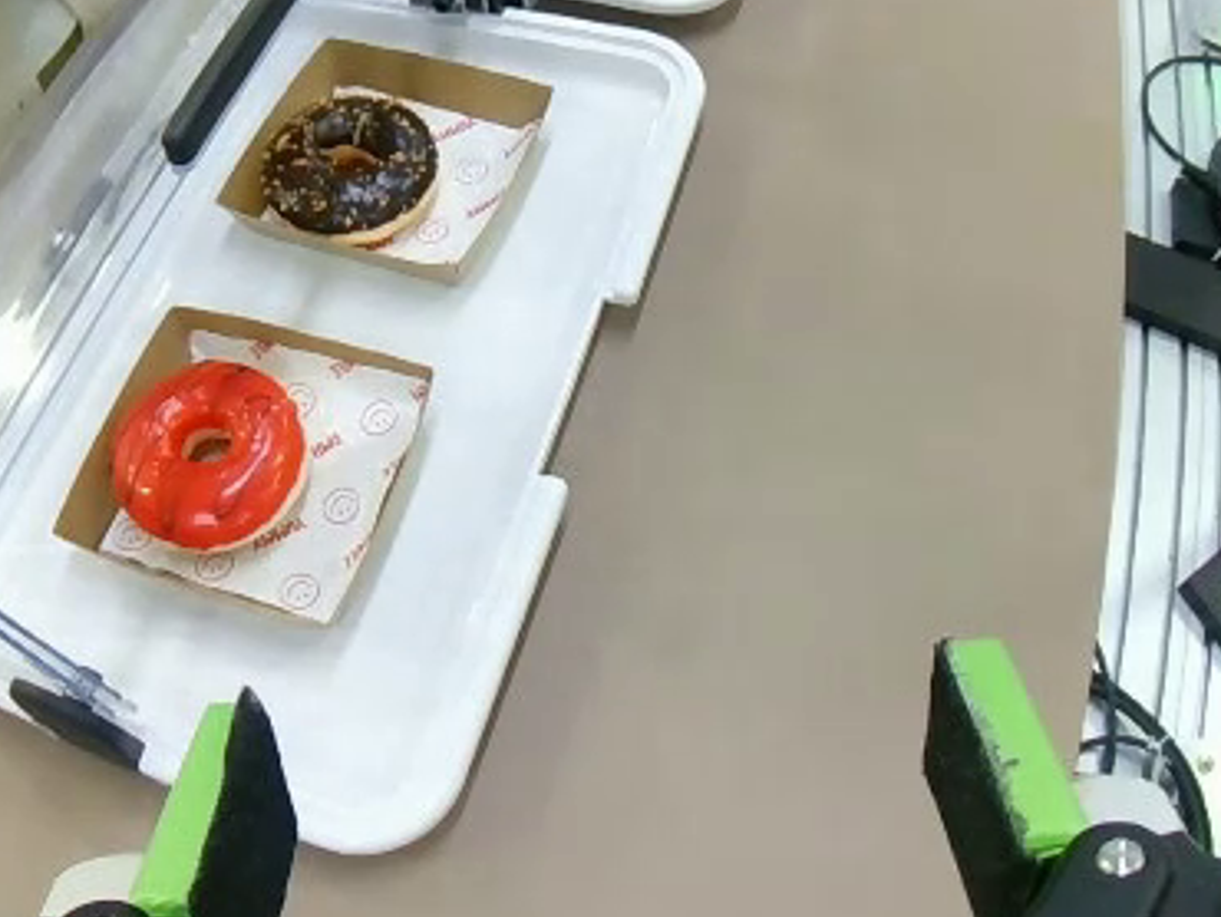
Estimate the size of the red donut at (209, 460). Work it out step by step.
Real size ~ 8.9 cm
Opposite edges: (113, 455), (305, 455)
Size in pixels = 305 - 113 = 192 px
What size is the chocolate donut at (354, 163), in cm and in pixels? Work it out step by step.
Real size ~ 9.1 cm
Opposite edges: (265, 169), (437, 169)
Size in pixels = 437 - 265 = 172 px
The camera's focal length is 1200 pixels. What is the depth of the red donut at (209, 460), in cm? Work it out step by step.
Depth = focal length * real size / size in pixels = 1200 * 8.9 / 192 = 55.6 cm
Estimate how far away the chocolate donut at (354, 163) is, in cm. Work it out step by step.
Depth = focal length * real size / size in pixels = 1200 * 9.1 / 172 = 63.5 cm
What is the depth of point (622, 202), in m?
0.613
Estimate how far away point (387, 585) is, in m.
0.512
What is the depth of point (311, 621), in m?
0.496
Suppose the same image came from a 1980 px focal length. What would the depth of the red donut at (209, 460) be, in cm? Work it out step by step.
Depth = focal length * real size / size in pixels = 1980 * 8.9 / 192 = 91.8 cm
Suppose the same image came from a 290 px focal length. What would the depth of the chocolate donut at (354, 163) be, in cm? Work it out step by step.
Depth = focal length * real size / size in pixels = 290 * 9.1 / 172 = 15.3 cm
